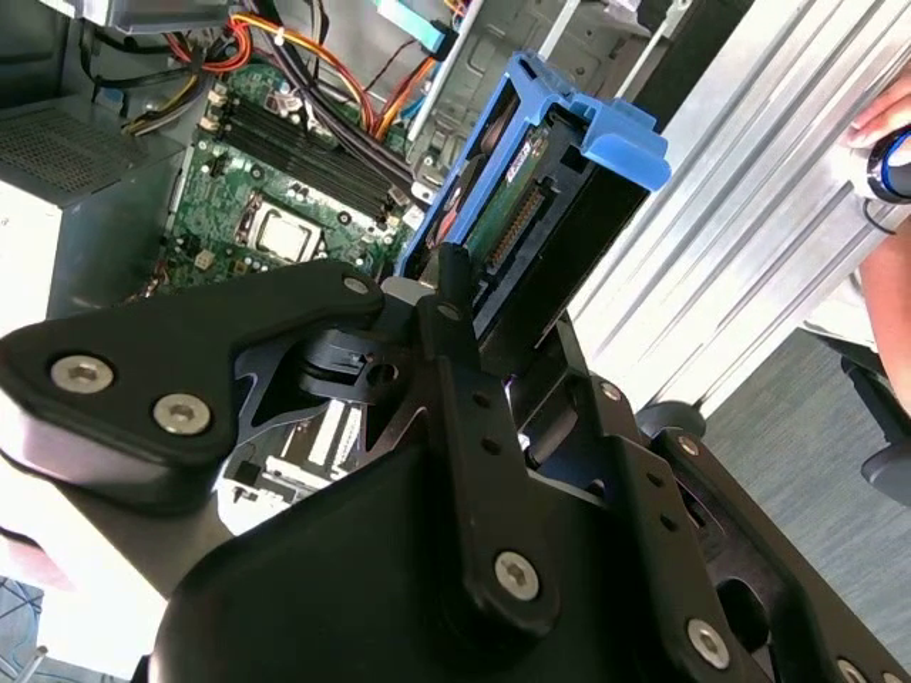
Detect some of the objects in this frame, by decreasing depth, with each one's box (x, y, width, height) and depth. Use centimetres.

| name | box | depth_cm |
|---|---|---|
| black office chair | [823, 337, 88, 170] | 68.3 |
| green computer motherboard | [141, 65, 270, 231] | 45.6 |

